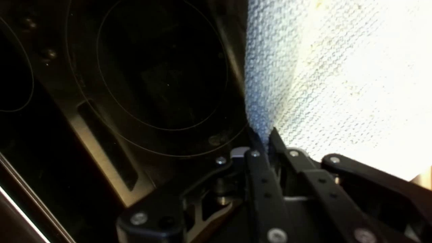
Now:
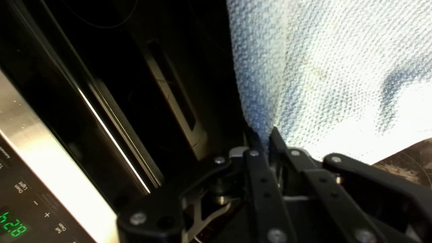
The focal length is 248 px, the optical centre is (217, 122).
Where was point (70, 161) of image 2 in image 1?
out of view
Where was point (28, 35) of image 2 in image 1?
out of view
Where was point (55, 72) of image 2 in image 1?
out of view
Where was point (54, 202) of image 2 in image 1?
out of view
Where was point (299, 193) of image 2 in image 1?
on the gripper
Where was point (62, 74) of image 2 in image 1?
out of view
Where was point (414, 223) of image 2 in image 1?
on the gripper
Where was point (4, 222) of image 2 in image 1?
out of view
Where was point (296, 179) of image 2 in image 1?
on the gripper
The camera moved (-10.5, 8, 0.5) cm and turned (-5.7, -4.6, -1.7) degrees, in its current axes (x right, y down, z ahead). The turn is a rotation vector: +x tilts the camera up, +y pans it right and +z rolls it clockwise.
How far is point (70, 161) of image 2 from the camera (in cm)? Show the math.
In image 1: out of view, so can't triangulate
Depth by eye ≈ 35.3 cm
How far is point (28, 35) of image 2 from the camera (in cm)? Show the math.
In image 1: out of view, so can't triangulate
Depth by eye ≈ 39.2 cm
